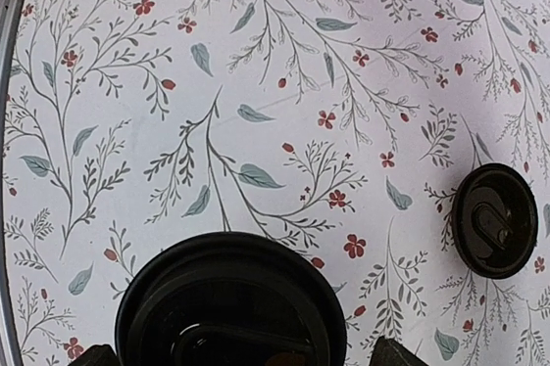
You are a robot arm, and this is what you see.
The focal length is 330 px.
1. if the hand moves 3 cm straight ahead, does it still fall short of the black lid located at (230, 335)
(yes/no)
No.
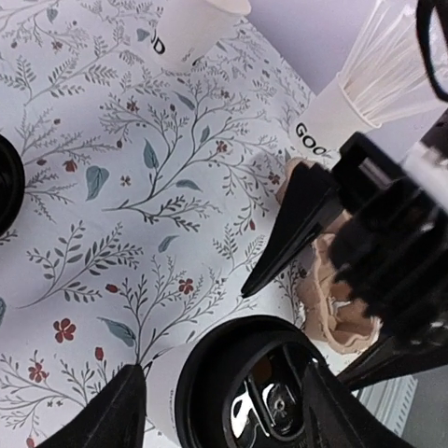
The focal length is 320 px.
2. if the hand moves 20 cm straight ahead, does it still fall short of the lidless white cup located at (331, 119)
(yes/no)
Yes.
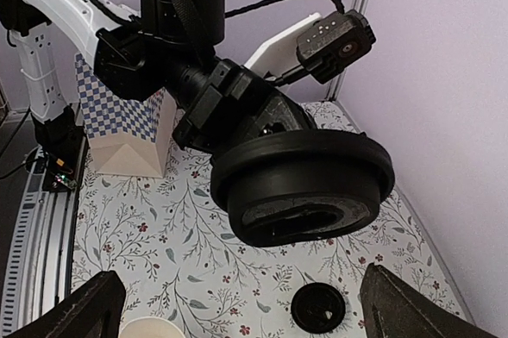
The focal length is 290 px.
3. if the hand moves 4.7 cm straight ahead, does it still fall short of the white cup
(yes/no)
Yes.
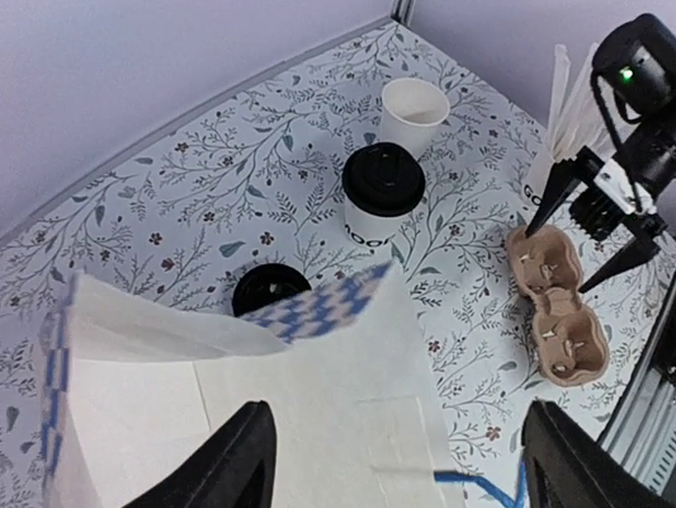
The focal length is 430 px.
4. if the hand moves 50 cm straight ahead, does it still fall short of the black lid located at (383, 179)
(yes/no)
No.
